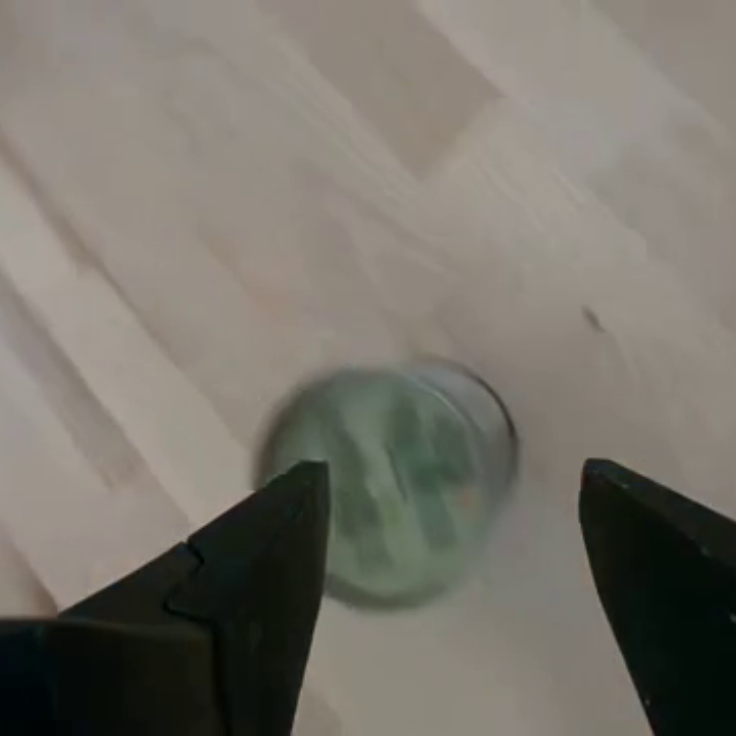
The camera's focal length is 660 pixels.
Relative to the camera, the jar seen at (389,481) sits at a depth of 0.22 m.
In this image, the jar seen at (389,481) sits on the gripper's left.
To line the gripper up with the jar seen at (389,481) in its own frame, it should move 0.01 m left and 0.05 m down.
